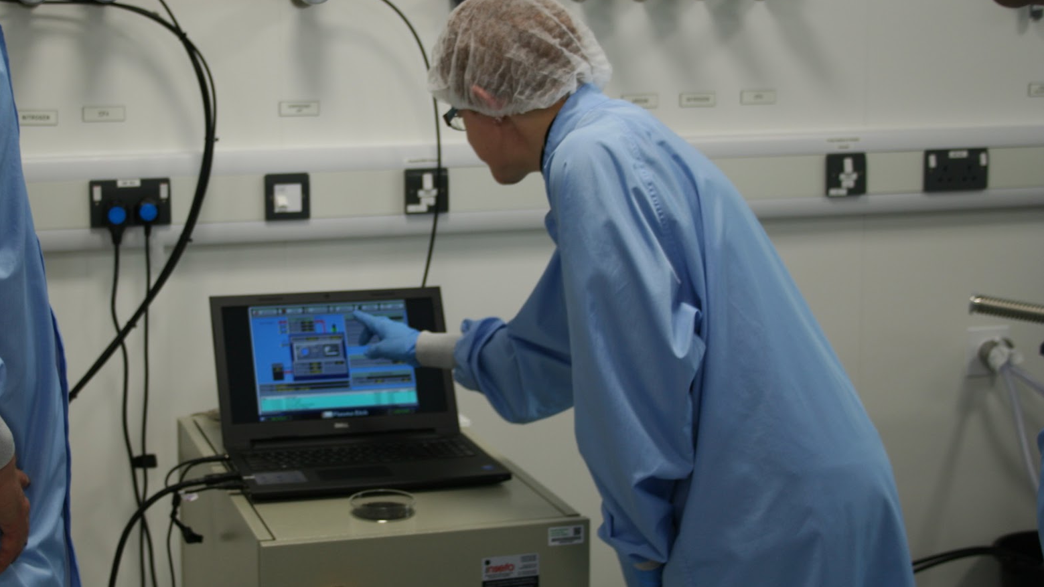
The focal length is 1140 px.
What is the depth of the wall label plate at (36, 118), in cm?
220.9
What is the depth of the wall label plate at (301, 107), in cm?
234.2
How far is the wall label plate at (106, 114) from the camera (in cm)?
224.4
